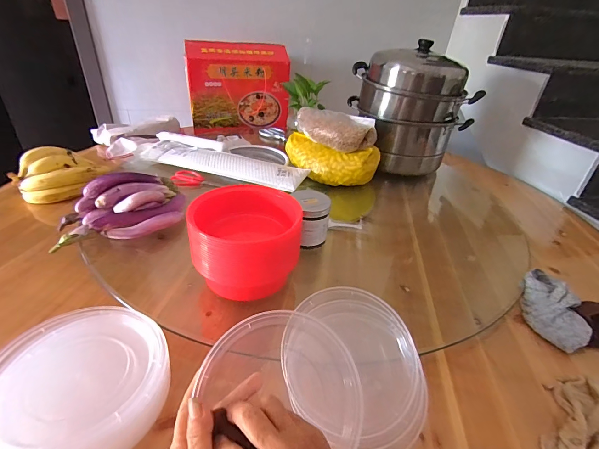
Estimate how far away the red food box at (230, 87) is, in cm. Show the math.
Endpoints: (185, 77), (290, 77)
Real size ≈ 40.1 cm
Apparent size = 290 - 185 = 105 px
Focal length ≈ 320 px
Depth = focal length × real size / apparent size = 320 × 40.1 / 105 = 122.2 cm
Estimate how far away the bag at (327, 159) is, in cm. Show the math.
Endpoints: (285, 148), (378, 166)
Real size ≈ 25.9 cm
Apparent size = √((378 - 285)² + (166 - 148)²) = 95 px
Depth = focal length × real size / apparent size = 320 × 25.9 / 95 = 87.2 cm
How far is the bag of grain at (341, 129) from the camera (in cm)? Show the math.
Endpoints: (297, 119), (376, 141)
Real size ≈ 21.9 cm
Apparent size = √((376 - 297)² + (141 - 119)²) = 82 px
Depth = focal length × real size / apparent size = 320 × 21.9 / 82 = 85.5 cm
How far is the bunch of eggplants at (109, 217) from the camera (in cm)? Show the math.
Endpoints: (59, 224), (185, 202)
Real size ≈ 25.9 cm
Apparent size = √((185 - 59)² + (224 - 202)²) = 128 px
Depth = focal length × real size / apparent size = 320 × 25.9 / 128 = 64.8 cm
